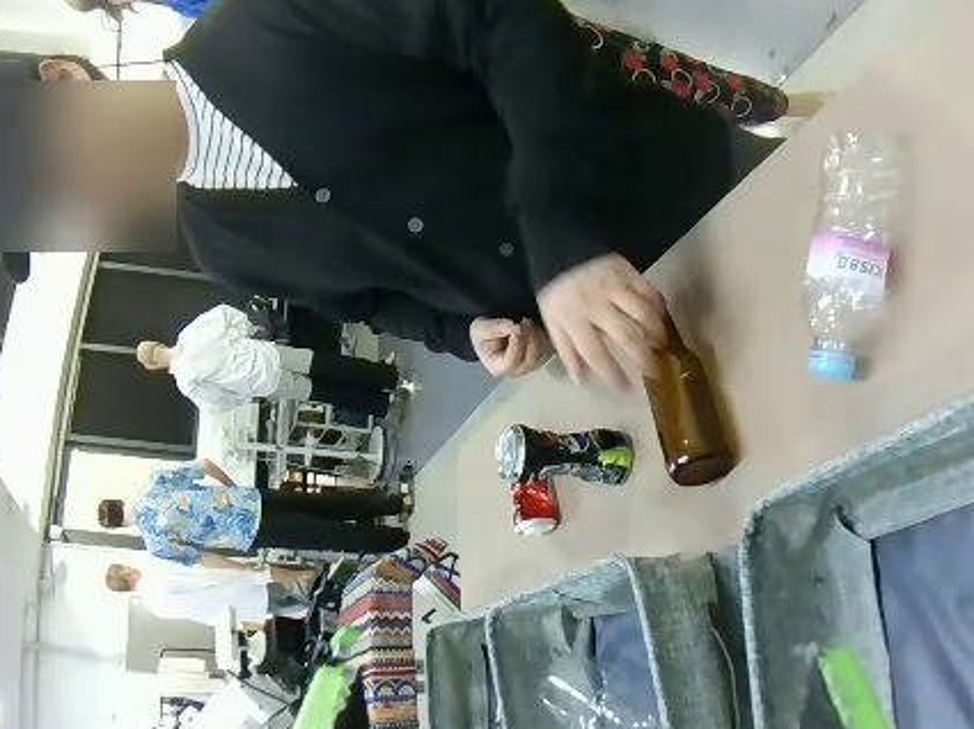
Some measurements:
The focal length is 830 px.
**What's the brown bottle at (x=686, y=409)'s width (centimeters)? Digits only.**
5.4

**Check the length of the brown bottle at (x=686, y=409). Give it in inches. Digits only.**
4.8

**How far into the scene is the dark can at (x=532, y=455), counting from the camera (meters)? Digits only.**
0.811

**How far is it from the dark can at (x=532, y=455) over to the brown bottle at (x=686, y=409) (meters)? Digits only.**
0.193

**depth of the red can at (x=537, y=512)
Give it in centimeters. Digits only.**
96.2

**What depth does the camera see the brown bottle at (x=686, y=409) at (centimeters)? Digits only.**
67.6

